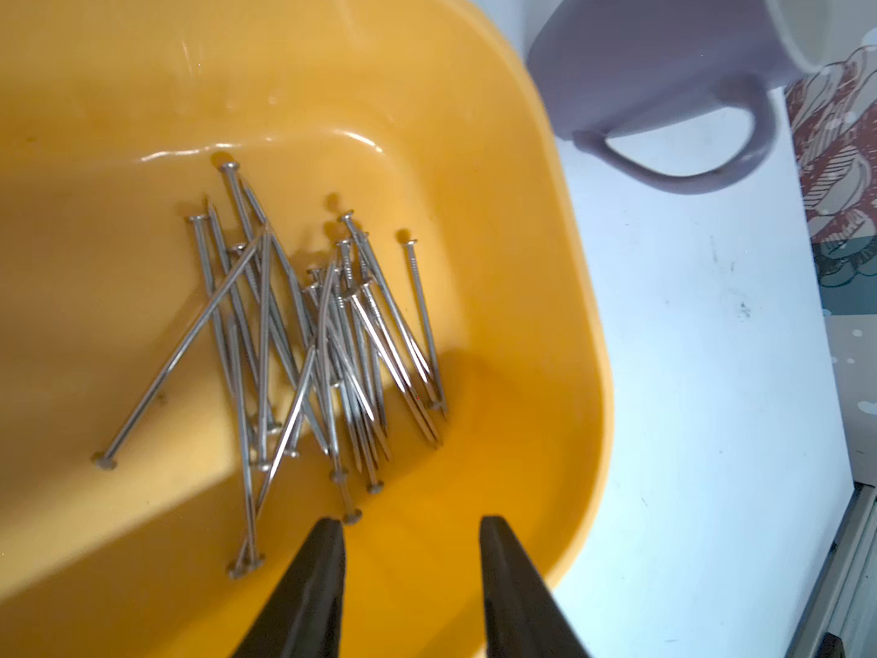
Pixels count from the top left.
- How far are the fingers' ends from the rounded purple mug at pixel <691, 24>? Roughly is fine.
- It measures 19 centimeters.
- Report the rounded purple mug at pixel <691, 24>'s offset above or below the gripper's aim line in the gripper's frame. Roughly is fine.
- Go 10 centimeters up.
